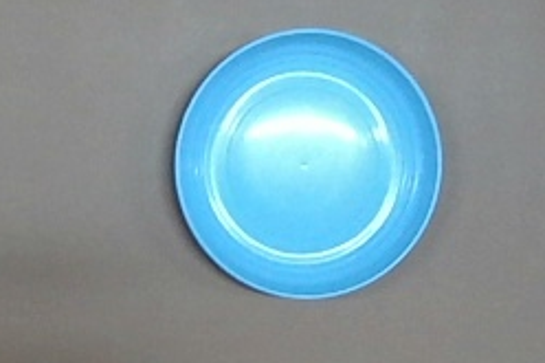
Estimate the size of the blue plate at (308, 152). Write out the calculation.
Physical size ≈ 19.6 cm
Edges: (308, 29), (308, 298)
Apparent size = 298 - 29 = 269 px
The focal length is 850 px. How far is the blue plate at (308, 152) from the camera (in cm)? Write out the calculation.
Depth = focal length · physical size / apparent size = 850 · 19.6 / 269 = 61.9 cm
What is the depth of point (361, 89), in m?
0.633
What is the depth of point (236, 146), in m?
0.634
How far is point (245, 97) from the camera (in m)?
0.630
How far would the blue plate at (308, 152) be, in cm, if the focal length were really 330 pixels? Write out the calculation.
Depth = focal length · physical size / apparent size = 330 · 19.6 / 269 = 24.0 cm
